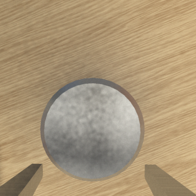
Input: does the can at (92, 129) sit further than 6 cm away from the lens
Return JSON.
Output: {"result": true}
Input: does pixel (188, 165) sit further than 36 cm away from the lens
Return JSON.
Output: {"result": false}
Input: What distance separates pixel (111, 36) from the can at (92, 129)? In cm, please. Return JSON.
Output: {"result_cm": 14.9}
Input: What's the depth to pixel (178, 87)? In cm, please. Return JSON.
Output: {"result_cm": 22.7}
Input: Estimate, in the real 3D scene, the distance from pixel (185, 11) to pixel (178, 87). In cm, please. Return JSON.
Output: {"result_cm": 9.9}
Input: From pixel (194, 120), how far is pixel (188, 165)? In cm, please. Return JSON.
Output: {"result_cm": 6.1}
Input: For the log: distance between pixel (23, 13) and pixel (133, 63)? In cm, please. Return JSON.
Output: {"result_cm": 15.7}
